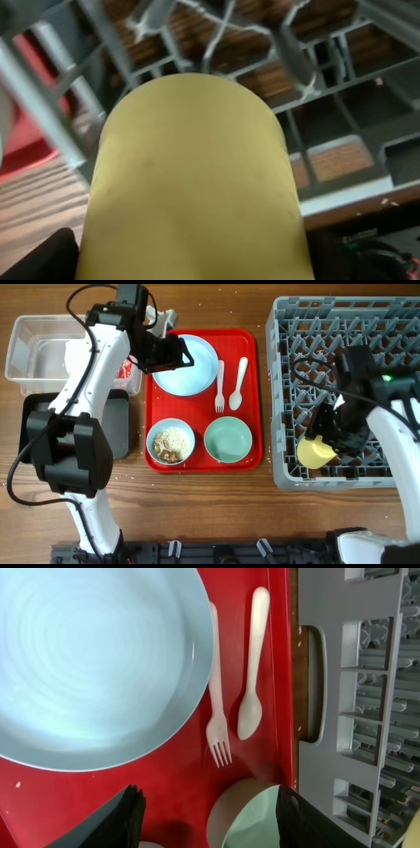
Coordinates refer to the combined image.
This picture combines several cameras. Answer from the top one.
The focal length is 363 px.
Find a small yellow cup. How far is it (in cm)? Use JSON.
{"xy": [194, 172], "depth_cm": 8.5}
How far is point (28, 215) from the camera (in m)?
0.327
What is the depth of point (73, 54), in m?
0.187
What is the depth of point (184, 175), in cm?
8.4
